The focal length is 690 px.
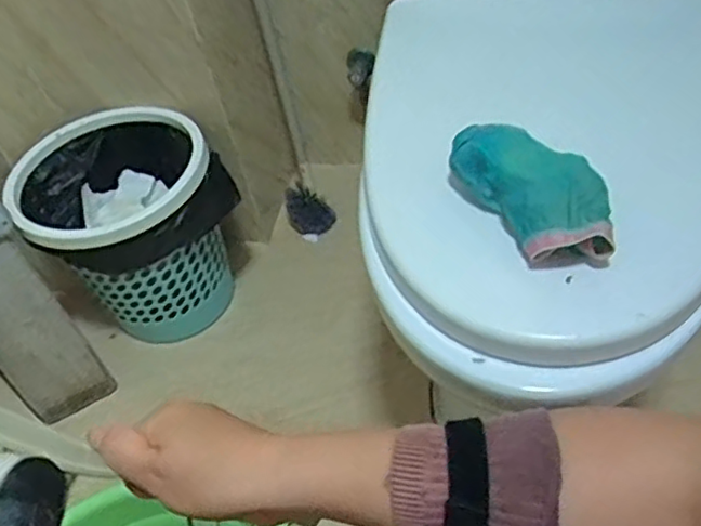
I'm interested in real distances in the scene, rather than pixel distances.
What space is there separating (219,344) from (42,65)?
45.6 centimetres

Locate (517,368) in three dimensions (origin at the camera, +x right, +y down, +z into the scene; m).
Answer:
(0.128, 0.081, 0.512)

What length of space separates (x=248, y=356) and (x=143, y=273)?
0.652 feet

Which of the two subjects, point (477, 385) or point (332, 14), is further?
point (332, 14)

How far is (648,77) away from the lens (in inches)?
27.35

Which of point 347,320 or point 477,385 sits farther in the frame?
point 347,320

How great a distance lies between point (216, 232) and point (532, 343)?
638 millimetres

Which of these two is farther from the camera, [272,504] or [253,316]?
[253,316]

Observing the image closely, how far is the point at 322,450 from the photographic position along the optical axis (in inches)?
14.10

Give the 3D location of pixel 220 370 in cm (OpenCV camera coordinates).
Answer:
(-19.0, 16.0, 101.5)

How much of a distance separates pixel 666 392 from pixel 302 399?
50.4 centimetres

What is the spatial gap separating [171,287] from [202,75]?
0.975 feet

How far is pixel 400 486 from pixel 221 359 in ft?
2.376

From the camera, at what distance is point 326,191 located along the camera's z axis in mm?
1180

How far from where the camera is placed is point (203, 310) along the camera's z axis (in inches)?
41.73

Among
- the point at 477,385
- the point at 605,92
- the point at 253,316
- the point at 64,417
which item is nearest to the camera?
the point at 477,385

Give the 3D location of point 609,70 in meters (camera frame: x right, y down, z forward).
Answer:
(0.271, -0.199, 0.715)

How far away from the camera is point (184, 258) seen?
0.983m

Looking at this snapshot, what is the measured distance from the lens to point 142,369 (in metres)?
1.051

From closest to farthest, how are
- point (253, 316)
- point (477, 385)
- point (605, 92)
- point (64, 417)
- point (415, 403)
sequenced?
point (477, 385) → point (605, 92) → point (415, 403) → point (64, 417) → point (253, 316)

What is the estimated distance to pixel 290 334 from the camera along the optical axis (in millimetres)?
1093

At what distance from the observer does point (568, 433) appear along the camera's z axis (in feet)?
1.092

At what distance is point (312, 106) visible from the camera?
1.172m
